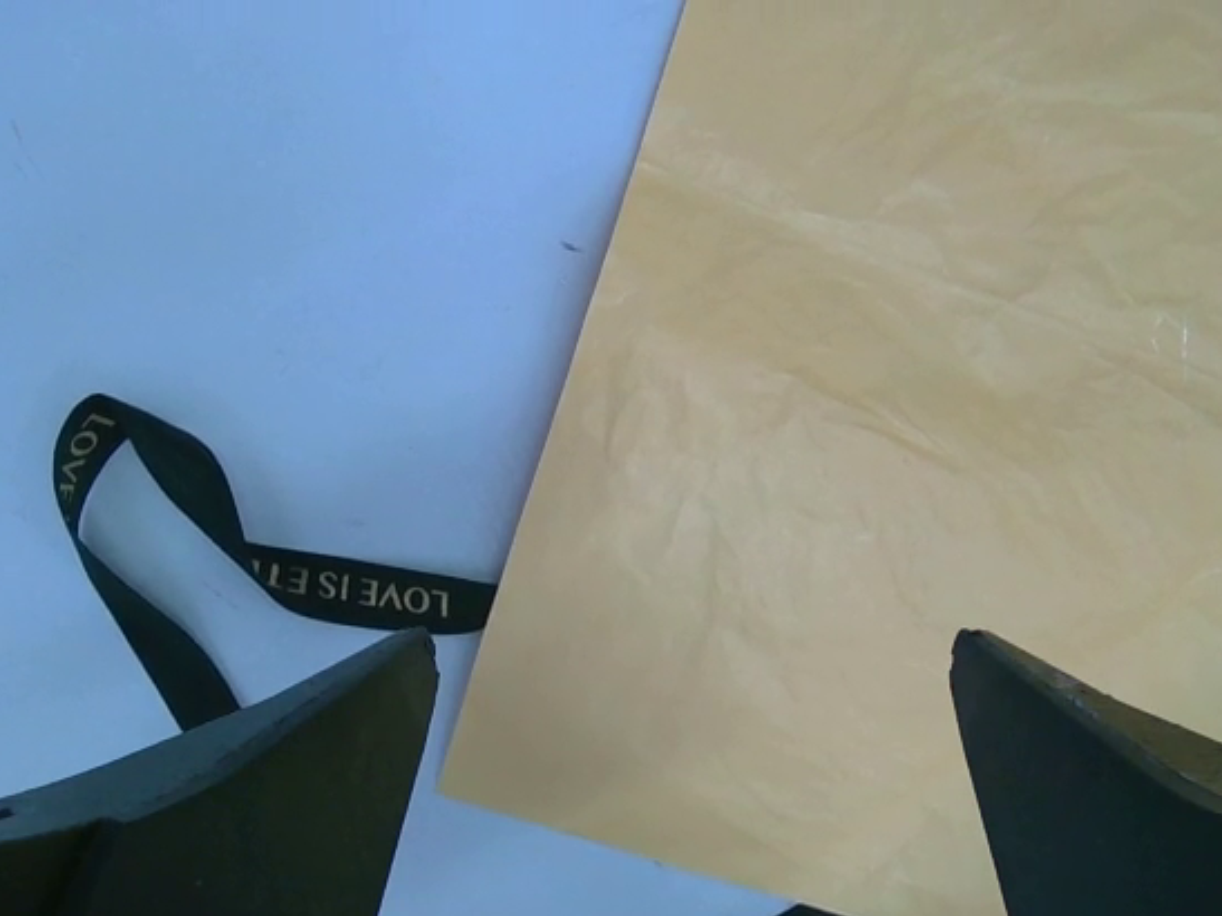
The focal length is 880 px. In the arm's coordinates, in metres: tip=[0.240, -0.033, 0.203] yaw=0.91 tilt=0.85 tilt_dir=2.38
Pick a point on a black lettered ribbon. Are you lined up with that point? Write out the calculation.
Black lettered ribbon: pixel (320, 586)
Spot straight below the gripper: (640, 577)
Gap right in the image ≈ -0.117 m
Gap up in the image ≈ -0.002 m
Image right, in the arm's axes = (cos(yaw), sin(yaw)) = (cos(0.91), sin(0.91)) = (0.614, 0.790)
Image up, in the arm's axes = (-sin(yaw), cos(yaw)) = (-0.790, 0.614)
Move = gap right × image right + gap up × image up = -0.117 × (0.614, 0.790) + (-0.002) × (-0.790, 0.614) = (-0.070, -0.094) m
New position = tip + move = (0.240, -0.033) + (-0.070, -0.094) = (0.170, -0.127) m
Length of the move = √((-0.070)² + (-0.094)²) = 0.117 m
Lined up (within 0.02 m)? 0.117 ≥ 0.02, so no
